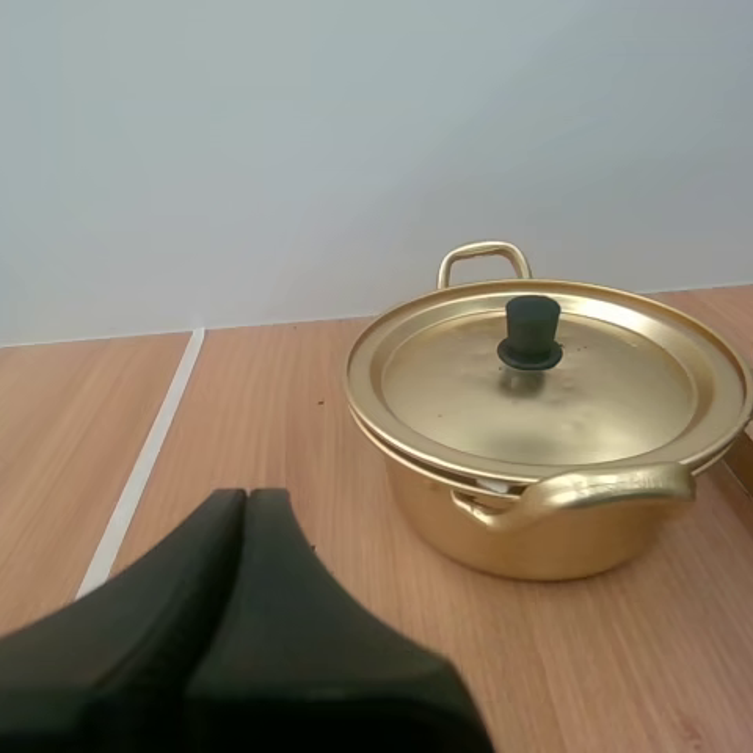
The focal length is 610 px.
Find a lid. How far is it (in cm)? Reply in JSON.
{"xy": [483, 392], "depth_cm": 25.9}
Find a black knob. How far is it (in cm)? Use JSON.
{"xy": [527, 349], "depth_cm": 26.6}
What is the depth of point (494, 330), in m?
0.30
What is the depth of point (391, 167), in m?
0.43
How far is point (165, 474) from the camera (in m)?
0.35
